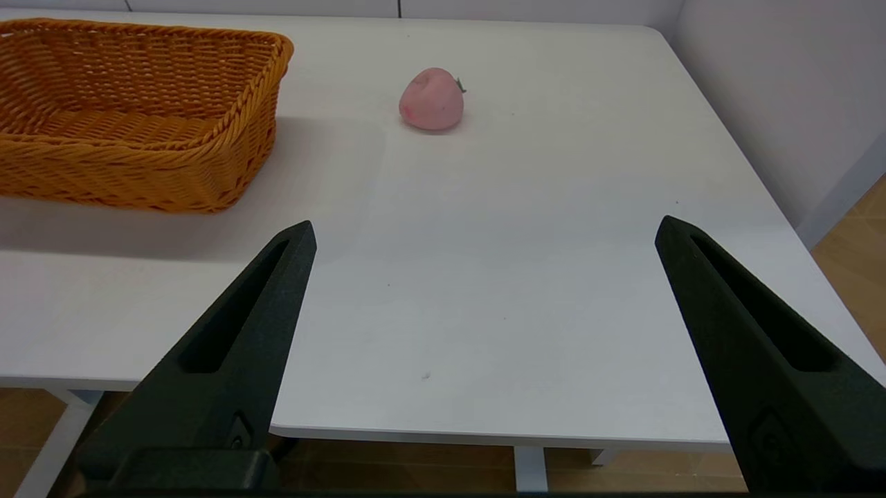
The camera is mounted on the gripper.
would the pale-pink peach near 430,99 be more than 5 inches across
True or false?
False
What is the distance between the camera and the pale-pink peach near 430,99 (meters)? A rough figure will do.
0.40 meters
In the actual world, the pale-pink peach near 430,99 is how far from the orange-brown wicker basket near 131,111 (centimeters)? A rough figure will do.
30 centimeters
